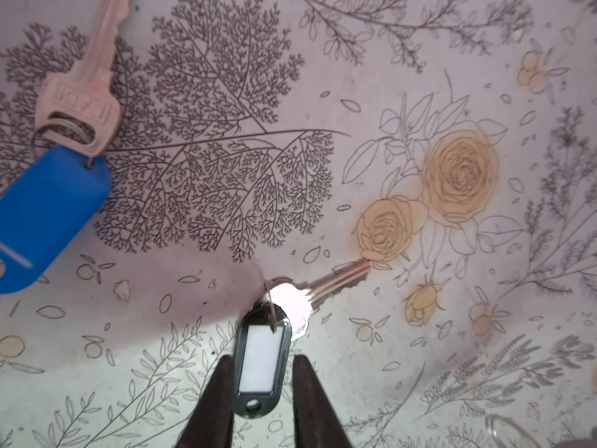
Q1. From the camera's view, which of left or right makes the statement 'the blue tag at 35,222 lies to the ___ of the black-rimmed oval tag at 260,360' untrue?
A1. right

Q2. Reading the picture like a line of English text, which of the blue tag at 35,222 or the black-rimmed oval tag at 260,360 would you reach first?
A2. the blue tag

